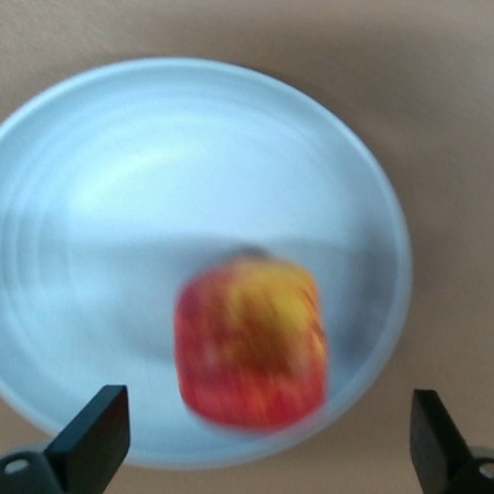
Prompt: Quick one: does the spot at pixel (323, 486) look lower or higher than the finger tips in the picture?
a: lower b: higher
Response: a

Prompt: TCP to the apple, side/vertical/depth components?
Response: 12 millimetres left, 6 millimetres up, 57 millimetres forward.

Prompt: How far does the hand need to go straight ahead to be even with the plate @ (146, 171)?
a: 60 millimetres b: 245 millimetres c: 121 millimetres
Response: a

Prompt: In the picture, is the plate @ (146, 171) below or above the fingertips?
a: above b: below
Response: a

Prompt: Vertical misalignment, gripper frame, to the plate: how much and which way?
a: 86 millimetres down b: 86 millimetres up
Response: b

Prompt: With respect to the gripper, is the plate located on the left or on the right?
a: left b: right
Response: a

